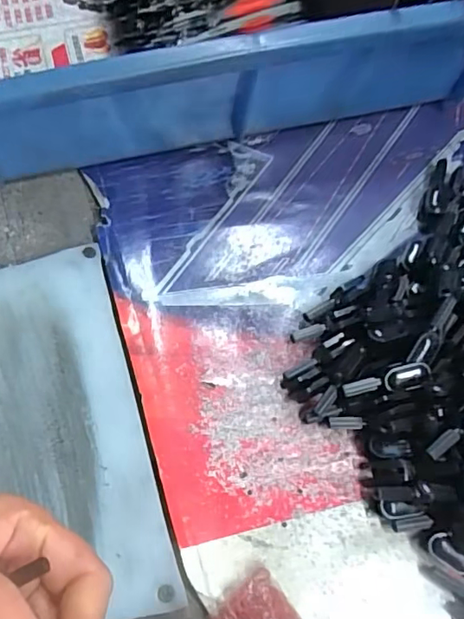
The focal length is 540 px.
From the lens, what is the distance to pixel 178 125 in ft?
1.10

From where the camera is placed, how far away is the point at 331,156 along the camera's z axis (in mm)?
374

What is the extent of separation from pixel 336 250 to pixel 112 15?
22.3 cm

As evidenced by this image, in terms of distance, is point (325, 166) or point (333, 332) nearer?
point (333, 332)

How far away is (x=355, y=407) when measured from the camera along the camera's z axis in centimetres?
28.8

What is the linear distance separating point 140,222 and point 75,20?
0.564 feet

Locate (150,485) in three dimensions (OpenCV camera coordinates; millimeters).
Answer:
(-42, 89, 259)

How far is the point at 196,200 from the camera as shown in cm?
34.6

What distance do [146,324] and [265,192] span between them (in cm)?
12.0

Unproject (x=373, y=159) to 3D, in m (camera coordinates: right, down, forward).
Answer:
(0.086, -0.093, 0.380)

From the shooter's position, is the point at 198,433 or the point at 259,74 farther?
the point at 259,74

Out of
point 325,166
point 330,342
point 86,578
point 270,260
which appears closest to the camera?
point 86,578

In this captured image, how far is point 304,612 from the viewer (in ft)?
0.82

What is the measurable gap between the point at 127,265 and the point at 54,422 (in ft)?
0.34

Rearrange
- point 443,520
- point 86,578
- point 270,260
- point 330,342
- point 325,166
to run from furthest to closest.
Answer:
point 325,166 → point 270,260 → point 330,342 → point 443,520 → point 86,578

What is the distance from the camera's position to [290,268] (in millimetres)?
335

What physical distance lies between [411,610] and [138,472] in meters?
0.15

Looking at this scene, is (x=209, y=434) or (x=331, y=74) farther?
(x=331, y=74)

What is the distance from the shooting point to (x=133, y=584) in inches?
9.41

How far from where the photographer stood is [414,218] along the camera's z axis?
36.3 centimetres

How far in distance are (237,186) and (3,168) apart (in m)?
0.14

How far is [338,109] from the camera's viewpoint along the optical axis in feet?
1.23

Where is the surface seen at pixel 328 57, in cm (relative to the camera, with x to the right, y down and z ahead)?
(4.7, -13.2, 32.0)
